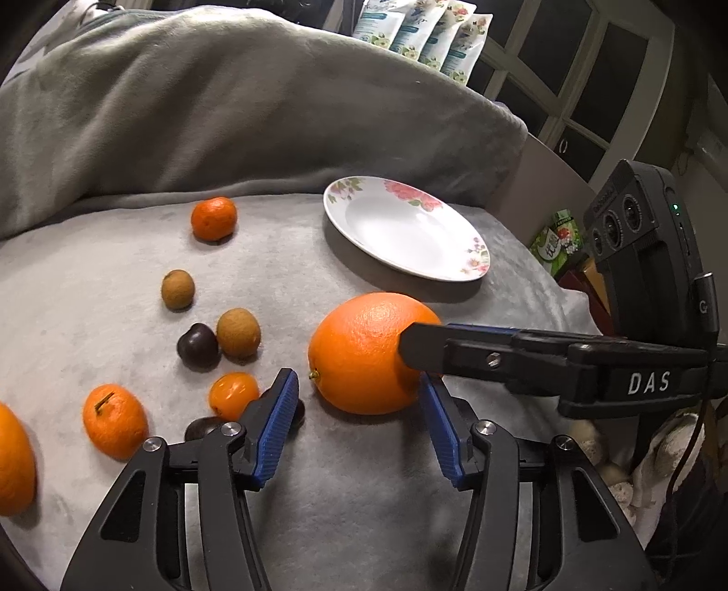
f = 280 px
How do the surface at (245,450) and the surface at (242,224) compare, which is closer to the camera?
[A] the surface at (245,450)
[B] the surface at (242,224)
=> A
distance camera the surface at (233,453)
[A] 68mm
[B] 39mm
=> A
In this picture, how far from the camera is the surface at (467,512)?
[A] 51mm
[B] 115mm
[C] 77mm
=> B
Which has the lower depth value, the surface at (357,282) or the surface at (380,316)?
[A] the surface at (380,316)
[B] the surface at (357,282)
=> A
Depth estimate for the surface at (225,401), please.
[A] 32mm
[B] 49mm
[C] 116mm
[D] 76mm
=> C
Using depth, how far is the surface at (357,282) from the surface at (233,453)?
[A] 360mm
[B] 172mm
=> B
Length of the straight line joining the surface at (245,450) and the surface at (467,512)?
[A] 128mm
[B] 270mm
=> A
